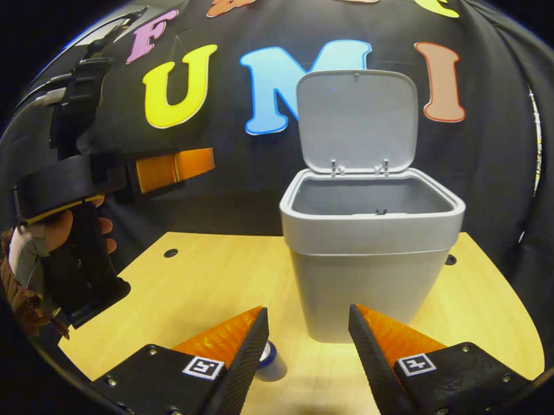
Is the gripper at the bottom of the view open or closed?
The gripper is open, with a gap between its two fingers.
Please tell me the depth of pixel (242, 150) as seen from the camera.
575 millimetres
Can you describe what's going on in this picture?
A grey bin with its lid raised stands on a light wooden table, in front of a black backdrop decorated with colorful letters. A gripper with orange fingers reaches in from the bottom edge, with a small cylindrical object near its fingertips. On the left, a hand holds another black device with an orange finger.
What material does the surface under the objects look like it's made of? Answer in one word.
Wood
